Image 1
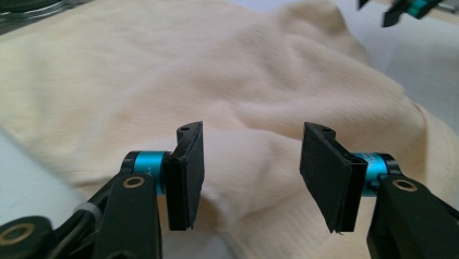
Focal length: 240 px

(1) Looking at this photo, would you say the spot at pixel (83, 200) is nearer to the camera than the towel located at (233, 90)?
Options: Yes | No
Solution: Yes
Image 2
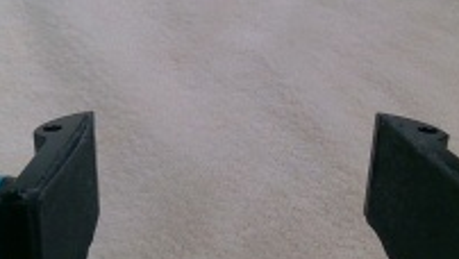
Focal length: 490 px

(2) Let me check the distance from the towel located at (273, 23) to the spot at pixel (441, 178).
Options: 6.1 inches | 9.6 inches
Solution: 6.1 inches
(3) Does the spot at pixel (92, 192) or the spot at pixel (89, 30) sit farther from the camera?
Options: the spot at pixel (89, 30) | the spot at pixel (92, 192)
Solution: the spot at pixel (89, 30)
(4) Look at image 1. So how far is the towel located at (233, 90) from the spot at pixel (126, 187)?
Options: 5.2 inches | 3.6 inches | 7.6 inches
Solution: 7.6 inches
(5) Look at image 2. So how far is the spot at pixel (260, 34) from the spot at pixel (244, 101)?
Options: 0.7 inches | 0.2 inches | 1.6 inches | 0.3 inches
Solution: 1.6 inches
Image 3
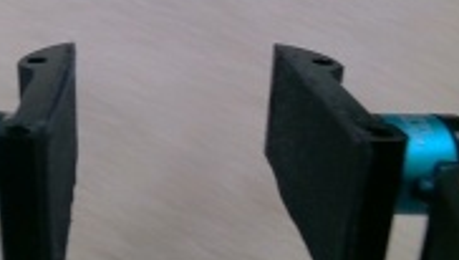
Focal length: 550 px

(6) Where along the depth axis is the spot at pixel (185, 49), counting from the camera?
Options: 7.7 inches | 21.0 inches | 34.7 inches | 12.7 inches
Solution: 7.7 inches
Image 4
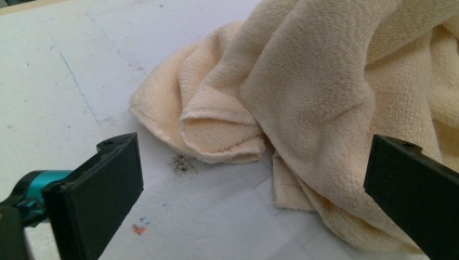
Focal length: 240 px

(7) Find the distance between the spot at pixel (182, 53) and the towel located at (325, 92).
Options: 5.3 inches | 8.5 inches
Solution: 5.3 inches
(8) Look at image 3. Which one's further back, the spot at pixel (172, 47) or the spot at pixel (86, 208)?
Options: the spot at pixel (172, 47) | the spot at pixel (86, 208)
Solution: the spot at pixel (172, 47)
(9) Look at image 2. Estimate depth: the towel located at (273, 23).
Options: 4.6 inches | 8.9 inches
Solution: 8.9 inches
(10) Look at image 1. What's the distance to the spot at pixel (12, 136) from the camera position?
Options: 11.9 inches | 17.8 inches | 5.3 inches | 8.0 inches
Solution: 8.0 inches
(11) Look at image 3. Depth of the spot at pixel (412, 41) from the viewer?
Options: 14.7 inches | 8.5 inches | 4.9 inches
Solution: 8.5 inches
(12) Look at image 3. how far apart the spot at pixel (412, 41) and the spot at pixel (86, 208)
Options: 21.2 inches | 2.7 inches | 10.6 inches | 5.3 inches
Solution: 5.3 inches
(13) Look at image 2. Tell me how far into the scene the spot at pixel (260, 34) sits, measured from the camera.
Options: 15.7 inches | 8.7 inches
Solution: 8.7 inches
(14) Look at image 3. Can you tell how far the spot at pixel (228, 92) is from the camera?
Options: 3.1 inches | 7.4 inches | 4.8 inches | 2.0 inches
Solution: 7.4 inches
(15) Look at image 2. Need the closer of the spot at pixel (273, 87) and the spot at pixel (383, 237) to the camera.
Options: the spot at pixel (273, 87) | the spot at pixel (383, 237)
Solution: the spot at pixel (383, 237)
